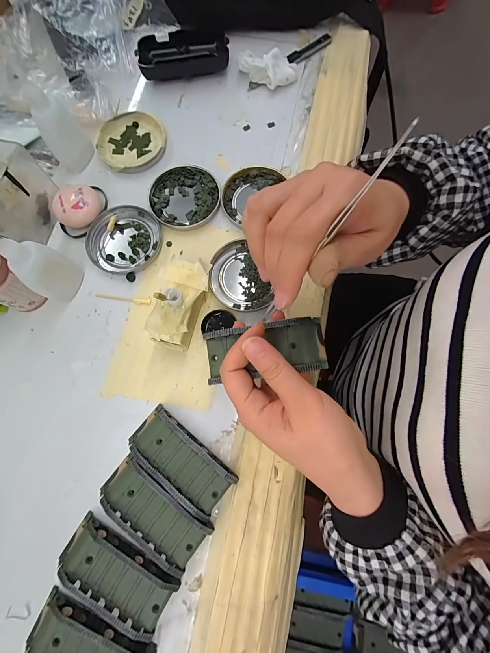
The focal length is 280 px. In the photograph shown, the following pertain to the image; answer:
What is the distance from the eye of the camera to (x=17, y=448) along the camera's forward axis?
267 mm

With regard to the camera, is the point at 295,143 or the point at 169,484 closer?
the point at 169,484

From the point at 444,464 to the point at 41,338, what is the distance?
354 millimetres

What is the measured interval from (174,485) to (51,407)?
0.469 ft

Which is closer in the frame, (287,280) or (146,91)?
(287,280)

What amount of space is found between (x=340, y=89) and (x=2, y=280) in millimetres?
436

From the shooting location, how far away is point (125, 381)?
28.0cm

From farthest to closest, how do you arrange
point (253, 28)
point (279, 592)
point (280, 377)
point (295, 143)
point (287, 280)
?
point (253, 28) → point (295, 143) → point (279, 592) → point (280, 377) → point (287, 280)

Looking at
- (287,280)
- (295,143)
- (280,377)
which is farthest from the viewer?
(295,143)

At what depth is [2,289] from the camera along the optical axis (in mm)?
253

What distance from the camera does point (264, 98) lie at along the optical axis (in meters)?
0.359

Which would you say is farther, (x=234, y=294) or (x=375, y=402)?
(x=234, y=294)

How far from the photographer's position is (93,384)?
0.278 m

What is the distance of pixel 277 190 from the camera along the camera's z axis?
0.578 ft

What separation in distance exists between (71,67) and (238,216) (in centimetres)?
30.0

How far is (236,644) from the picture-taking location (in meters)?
0.224

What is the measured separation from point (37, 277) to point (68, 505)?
206 millimetres

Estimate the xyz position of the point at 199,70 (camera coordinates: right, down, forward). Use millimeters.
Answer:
(-59, -329, 364)

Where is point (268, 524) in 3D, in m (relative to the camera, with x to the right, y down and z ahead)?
(0.020, 0.168, 0.242)

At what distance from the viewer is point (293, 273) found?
161 millimetres

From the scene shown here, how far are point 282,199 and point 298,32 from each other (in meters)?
0.383

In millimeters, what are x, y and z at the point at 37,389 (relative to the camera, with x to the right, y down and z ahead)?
(-204, 62, 279)

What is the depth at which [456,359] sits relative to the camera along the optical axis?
184 millimetres
